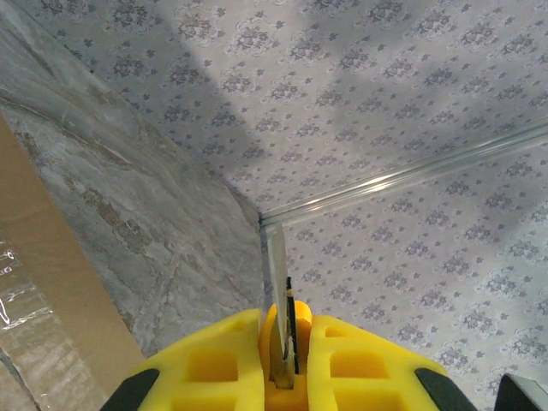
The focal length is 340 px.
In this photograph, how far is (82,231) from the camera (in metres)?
0.40

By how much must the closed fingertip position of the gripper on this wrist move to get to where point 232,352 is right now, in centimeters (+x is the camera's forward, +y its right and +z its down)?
(-2.4, -1.1, -0.5)

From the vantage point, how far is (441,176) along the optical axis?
0.81 meters

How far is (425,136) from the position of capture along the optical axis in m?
0.75

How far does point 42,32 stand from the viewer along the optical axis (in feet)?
1.45

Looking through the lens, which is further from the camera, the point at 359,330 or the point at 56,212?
the point at 56,212

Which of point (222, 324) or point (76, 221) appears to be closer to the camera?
point (222, 324)

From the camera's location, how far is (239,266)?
0.73 metres

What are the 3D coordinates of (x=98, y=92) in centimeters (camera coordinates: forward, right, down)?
(49.9, -26.9, -17.1)

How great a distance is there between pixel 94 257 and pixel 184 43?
1.101ft

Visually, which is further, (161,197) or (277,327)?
(161,197)

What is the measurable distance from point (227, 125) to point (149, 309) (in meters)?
0.37

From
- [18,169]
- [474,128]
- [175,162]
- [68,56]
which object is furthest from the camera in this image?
[474,128]

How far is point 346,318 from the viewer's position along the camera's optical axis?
770mm

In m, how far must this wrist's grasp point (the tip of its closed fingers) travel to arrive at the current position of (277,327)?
0.02

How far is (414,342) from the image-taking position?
688mm

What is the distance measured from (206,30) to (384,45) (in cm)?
28.6

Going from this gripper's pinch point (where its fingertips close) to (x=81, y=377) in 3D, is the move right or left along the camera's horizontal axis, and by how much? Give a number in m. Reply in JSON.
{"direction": "left", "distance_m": 0.110}

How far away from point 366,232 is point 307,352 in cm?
78.8

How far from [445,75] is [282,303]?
0.68m

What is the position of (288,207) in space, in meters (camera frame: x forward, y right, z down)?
(0.933, 0.030, 0.004)

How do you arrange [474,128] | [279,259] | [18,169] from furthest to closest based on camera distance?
1. [474,128]
2. [18,169]
3. [279,259]

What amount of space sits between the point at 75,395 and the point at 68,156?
1.079 ft

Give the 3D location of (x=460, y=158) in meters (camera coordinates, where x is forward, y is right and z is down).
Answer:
(0.794, 0.433, -0.112)

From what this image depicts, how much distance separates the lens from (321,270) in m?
0.85

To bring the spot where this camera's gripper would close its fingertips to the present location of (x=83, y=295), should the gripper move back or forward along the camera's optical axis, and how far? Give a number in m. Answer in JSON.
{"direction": "forward", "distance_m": 0.108}

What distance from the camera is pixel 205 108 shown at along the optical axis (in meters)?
0.62
